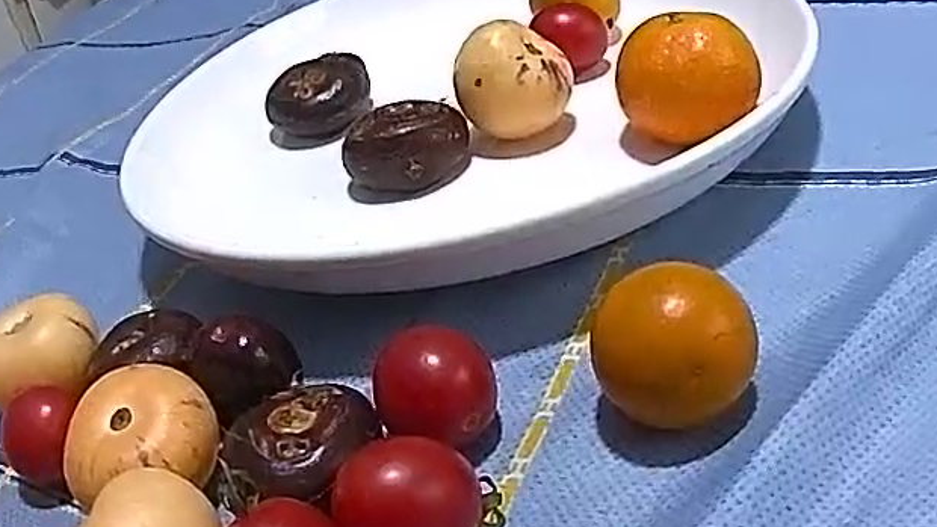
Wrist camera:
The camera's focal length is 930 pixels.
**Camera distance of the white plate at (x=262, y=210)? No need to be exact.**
approximately 13 inches

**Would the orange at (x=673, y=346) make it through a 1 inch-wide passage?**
no

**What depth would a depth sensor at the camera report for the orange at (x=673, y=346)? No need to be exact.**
approximately 8 inches

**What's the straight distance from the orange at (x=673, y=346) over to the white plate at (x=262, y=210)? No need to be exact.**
approximately 7 inches

